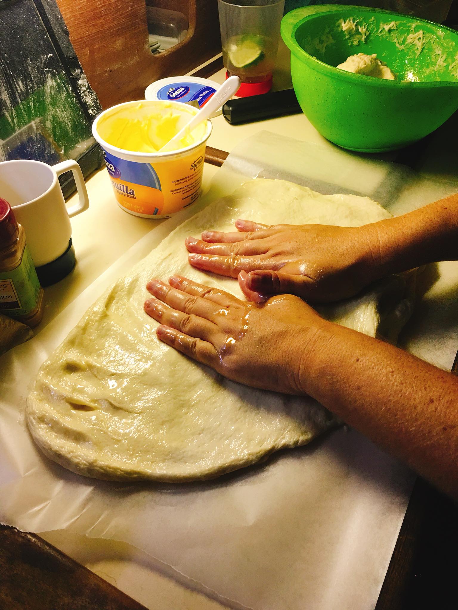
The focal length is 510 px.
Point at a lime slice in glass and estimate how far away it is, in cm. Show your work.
Position in the image: (246, 55)
Edges: (229, 58), (263, 51)
Apparent size = √((263 − 229)² + (58 − 51)²) = 35 px
Actual size ≈ 5.1 cm
Distance = focal length × actual size / apparent size = 510 × 5.1 / 35 = 74.3 cm
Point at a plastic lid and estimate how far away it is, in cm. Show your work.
Position in the image: (184, 91)
Edges: (146, 88), (214, 93)
Apparent size = √((214 − 146)² + (93 − 88)²) = 68 px
Actual size ≈ 9.5 cm
Distance = focal length × actual size / apparent size = 510 × 9.5 / 68 = 71.2 cm
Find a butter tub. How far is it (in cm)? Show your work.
Position in the image: (152, 168)
Edges: (128, 102), (175, 212)
Apparent size = √((175 − 128)² + (212 − 102)²) = 120 px
Actual size ≈ 13.4 cm
Distance = focal length × actual size / apparent size = 510 × 13.4 / 120 = 57.0 cm
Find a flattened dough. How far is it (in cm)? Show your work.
Position in the image: (176, 393)
Edges: (60, 463), (381, 207)
Apparent size = √((381 − 60)² + (463 − 207)²) = 411 px
Actual size ≈ 36.2 cm
Distance = focal length × actual size / apparent size = 510 × 36.2 / 411 = 44.9 cm
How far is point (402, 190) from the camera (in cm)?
62.7
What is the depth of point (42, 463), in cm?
42.5
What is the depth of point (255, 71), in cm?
75.6
